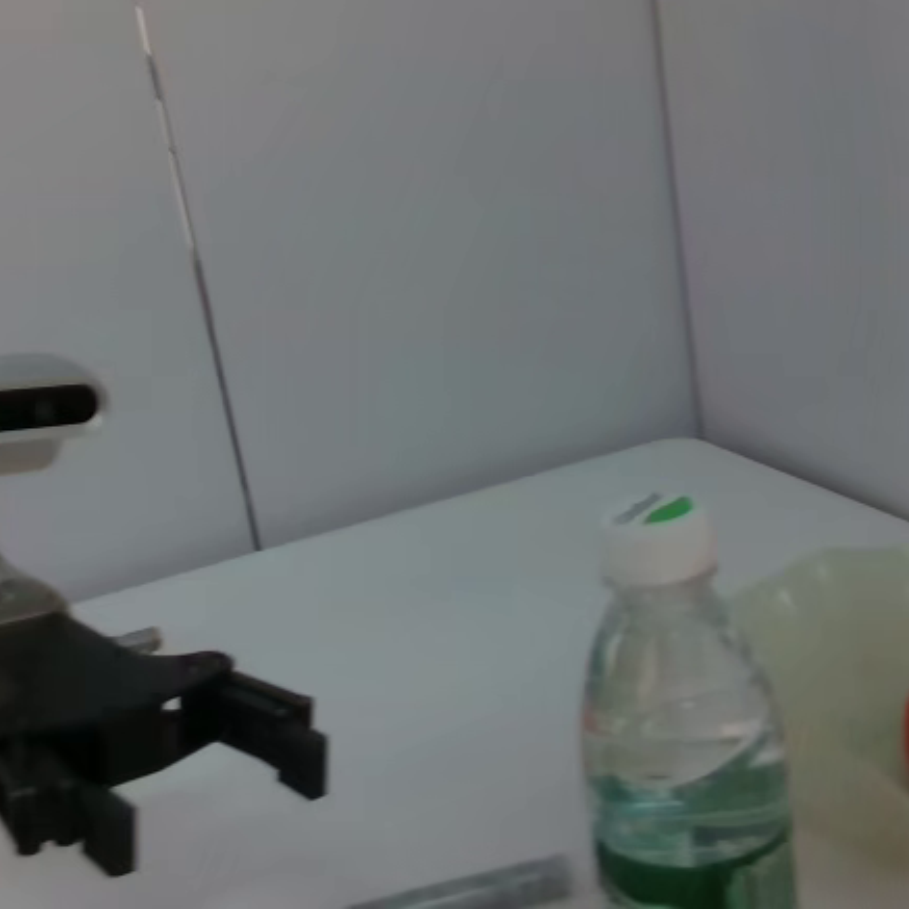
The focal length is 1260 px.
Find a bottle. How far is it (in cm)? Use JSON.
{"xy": [683, 733], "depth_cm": 35.4}
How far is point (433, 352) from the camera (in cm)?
93.6
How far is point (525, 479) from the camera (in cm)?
96.4
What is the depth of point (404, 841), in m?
0.532
